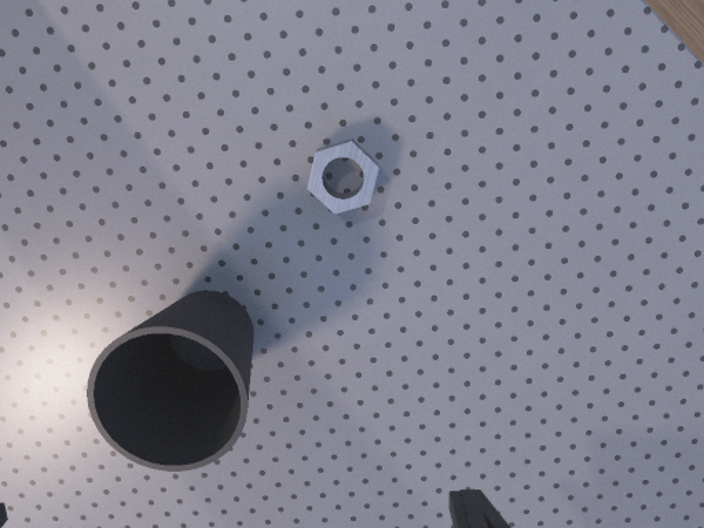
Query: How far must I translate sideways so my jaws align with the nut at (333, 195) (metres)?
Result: Approximately 0.021 metres right.
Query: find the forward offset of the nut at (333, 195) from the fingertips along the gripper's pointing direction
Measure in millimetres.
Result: Estimated 187 millimetres.
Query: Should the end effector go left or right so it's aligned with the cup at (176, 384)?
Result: Left, that's it.
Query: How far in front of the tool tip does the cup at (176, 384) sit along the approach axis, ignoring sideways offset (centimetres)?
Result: It's 18.0 centimetres.
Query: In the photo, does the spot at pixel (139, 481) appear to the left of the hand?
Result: Yes.
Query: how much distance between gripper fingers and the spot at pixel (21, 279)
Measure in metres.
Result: Around 0.256 metres, I'd say.
